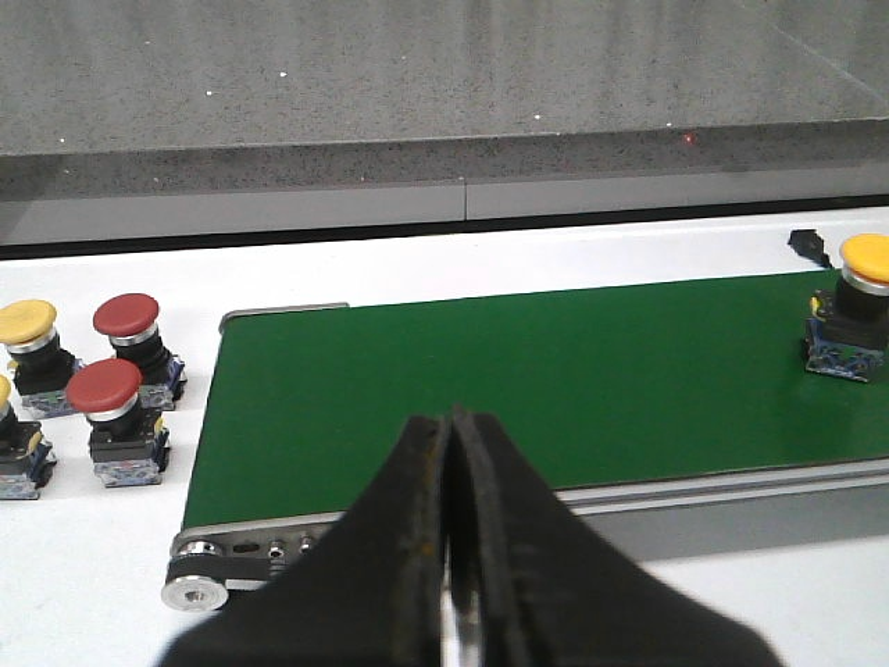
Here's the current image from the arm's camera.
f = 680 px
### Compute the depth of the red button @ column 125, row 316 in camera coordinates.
That's 41.4cm.

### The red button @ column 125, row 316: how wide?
3.7cm or so.

